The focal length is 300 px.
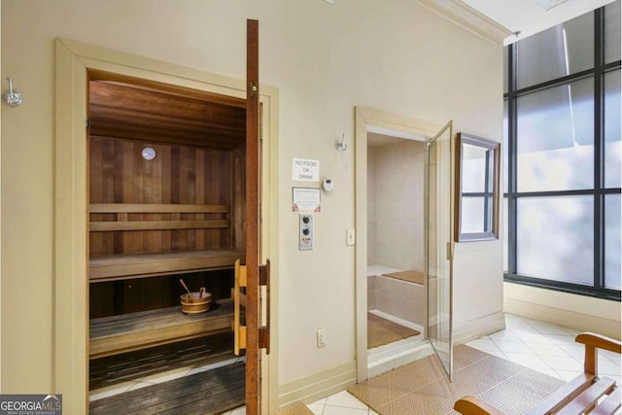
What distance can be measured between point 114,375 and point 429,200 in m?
3.15

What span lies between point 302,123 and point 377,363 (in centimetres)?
202

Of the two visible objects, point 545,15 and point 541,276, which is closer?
point 545,15

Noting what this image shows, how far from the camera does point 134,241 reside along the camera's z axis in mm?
3273

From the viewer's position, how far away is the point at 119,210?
10.3 feet

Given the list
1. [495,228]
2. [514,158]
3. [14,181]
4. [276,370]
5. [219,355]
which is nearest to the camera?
[14,181]

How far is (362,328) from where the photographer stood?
2.35 metres

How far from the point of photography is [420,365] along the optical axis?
2.60 meters

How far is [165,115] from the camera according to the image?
8.54 ft

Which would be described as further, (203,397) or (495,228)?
(495,228)

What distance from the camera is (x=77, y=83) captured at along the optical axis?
1.46 m

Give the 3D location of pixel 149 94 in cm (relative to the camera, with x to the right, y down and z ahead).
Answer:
(-118, -82, 219)

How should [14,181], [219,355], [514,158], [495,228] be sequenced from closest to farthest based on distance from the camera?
1. [14,181]
2. [219,355]
3. [495,228]
4. [514,158]

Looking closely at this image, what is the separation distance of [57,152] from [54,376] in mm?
1068

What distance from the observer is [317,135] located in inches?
84.7

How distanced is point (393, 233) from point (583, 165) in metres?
2.31

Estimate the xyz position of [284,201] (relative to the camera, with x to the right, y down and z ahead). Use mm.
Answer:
(-179, -39, 2006)

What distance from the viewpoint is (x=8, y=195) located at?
134 cm

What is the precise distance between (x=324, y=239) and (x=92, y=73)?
165 cm

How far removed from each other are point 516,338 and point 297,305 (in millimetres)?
2613

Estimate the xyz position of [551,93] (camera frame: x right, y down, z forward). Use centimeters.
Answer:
(302, -143, 377)

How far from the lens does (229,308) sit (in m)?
2.78

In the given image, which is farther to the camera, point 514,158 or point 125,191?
point 514,158
